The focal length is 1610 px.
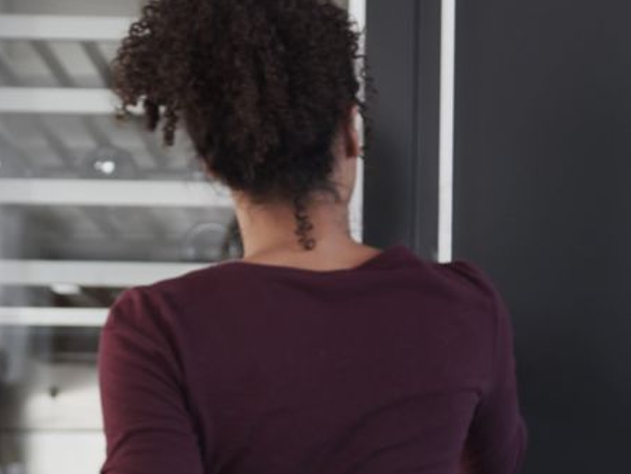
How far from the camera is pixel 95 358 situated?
2.55 m

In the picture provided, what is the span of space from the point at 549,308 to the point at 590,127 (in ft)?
0.93

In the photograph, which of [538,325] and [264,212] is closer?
[264,212]

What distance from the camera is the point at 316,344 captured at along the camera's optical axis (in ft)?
4.39

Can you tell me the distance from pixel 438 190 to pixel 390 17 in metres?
0.27

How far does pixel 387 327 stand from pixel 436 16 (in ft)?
3.79

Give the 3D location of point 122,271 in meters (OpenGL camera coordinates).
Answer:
(-0.30, -0.05, -2.55)

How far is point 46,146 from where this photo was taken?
2.57 metres

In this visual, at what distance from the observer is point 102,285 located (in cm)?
255

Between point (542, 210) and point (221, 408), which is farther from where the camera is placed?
point (542, 210)

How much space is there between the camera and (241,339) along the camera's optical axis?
1324 millimetres

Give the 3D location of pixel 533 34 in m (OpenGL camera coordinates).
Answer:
(0.33, 0.31, -2.43)

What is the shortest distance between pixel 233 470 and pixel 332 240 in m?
0.23

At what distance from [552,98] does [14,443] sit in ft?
3.24

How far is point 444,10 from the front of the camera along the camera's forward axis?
2.44 metres

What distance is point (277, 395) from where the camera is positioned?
132 centimetres

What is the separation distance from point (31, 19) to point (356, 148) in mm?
1215

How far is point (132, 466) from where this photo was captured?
1.29 metres

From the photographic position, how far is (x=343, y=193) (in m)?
1.46

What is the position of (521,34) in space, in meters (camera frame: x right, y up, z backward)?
(0.31, 0.31, -2.43)

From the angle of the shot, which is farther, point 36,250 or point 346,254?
point 36,250
